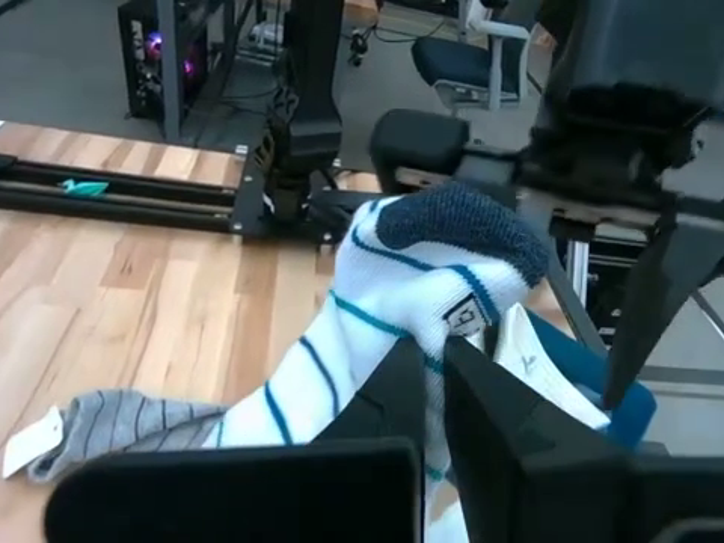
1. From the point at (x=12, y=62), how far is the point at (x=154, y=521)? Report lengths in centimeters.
approx. 326.3 cm
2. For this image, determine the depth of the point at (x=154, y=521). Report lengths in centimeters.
approx. 3.7 cm
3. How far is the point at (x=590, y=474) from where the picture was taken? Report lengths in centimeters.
approx. 4.1 cm
